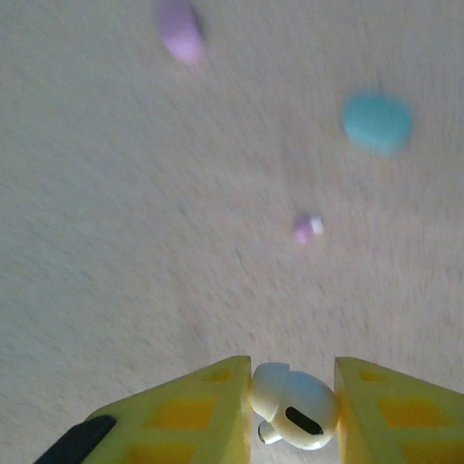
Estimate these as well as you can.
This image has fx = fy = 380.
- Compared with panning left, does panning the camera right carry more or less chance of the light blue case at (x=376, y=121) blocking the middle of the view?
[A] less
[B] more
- B
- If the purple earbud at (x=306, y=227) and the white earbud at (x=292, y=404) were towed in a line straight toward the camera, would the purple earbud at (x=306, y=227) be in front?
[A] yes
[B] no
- B
